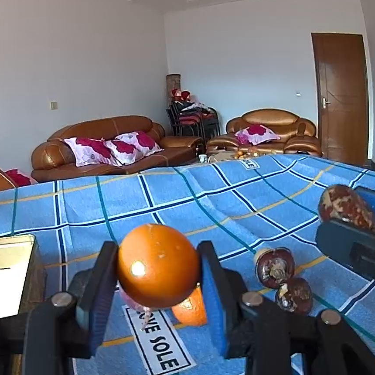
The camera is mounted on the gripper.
the orange at (158, 267) how wide
1. 3.4 centimeters 2. 6.6 centimeters
1.
Which of the orange at (158, 267) or the blue checked tablecloth at (121, 206) is the shorter distance from the camera?
1. the blue checked tablecloth 2. the orange
2.
